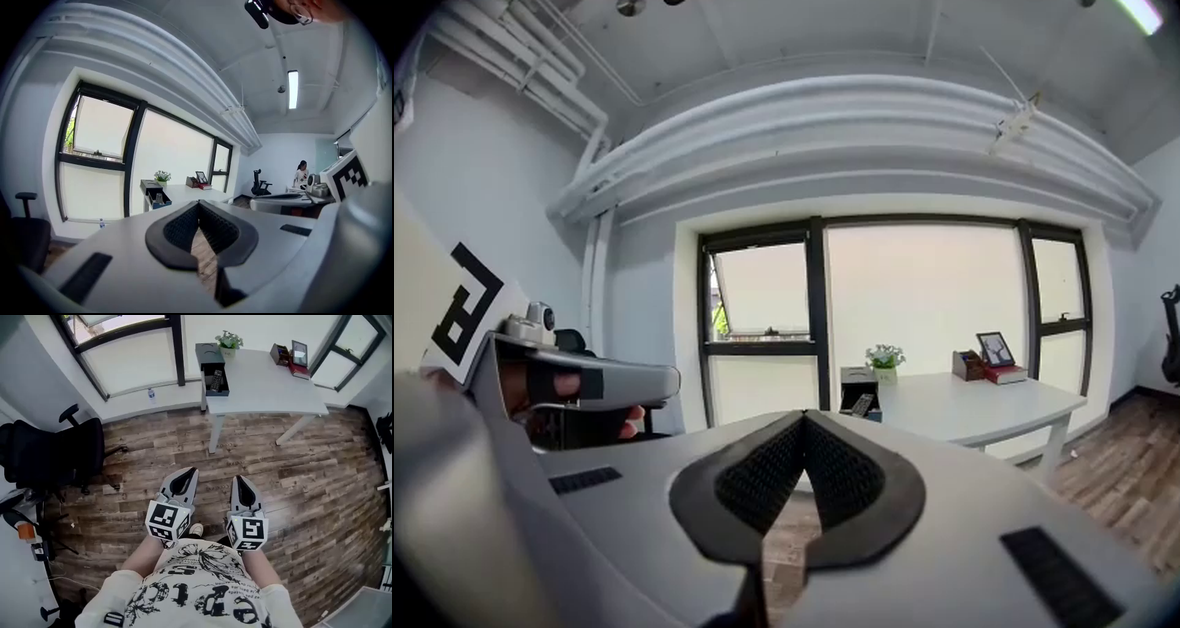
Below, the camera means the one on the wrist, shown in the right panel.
Q1. Along the viewing direction, how far away is the remote at (862,404)? Reply in plain English.
A1. 652 millimeters.

Q2. Give me the direct distance from the remote at (862,404) to the spot at pixel (897,267). Reply in plain English.
A2. My estimate is 1023 millimeters.

Q3. Distance from camera: which is greater, the spot at pixel (897,267) or the spot at pixel (788,124)? Reply in plain English.
A3. It would be the spot at pixel (897,267).

Q4. For the spot at pixel (758,313) and the spot at pixel (843,158), which is farther from the camera? Reply in plain English.
A4. The spot at pixel (758,313) is further away.

